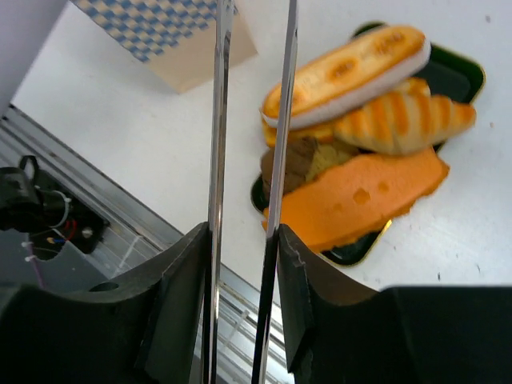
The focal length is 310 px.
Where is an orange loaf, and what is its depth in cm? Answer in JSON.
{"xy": [353, 199], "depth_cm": 37.2}
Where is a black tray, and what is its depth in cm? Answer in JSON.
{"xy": [454, 76], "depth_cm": 41.2}
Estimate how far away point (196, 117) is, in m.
0.518
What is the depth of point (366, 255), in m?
0.400
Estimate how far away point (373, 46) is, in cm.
35.2
